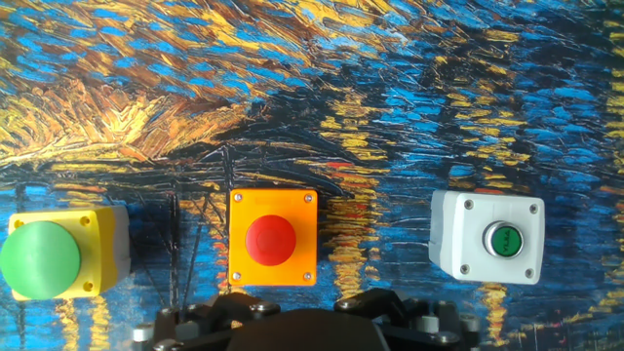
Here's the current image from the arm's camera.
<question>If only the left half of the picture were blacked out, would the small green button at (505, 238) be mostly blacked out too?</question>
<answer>no</answer>
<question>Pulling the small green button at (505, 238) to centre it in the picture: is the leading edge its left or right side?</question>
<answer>left</answer>
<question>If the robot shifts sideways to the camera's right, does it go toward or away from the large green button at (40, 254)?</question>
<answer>away from</answer>
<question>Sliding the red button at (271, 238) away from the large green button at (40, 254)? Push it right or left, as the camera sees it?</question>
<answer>right</answer>
